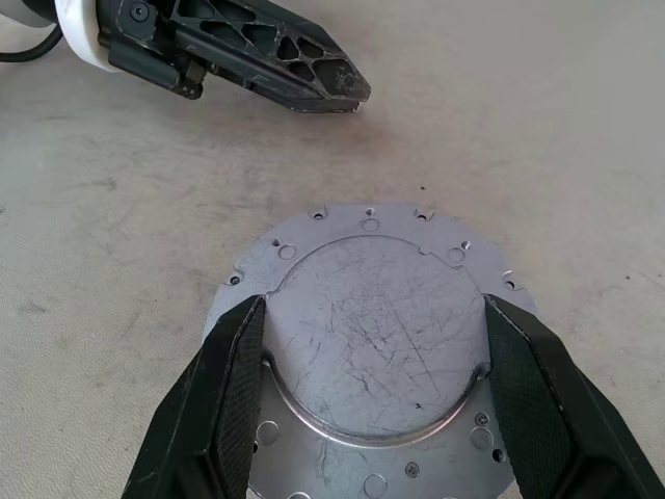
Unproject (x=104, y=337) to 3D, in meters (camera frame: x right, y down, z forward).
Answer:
(-0.072, 0.029, 0.133)

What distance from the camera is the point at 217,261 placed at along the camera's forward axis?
0.486 ft

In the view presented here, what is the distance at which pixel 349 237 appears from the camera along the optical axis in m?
0.116

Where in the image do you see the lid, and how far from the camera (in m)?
(374, 313), 0.102 m

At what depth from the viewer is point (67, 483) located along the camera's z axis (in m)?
0.109

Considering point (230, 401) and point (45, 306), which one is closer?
point (230, 401)

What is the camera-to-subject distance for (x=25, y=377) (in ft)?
0.413

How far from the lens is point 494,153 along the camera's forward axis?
0.177 metres

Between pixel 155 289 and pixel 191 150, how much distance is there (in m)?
0.068

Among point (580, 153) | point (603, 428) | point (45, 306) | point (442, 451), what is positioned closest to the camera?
point (603, 428)

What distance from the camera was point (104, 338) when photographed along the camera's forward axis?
133 millimetres

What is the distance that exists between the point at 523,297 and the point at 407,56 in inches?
6.16

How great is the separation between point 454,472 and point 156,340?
9.6cm

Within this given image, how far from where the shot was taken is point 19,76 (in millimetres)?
211

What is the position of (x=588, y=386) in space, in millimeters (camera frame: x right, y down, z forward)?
(45, 24, 71)

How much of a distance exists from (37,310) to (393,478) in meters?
0.127

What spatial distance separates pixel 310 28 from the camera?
5.70 inches
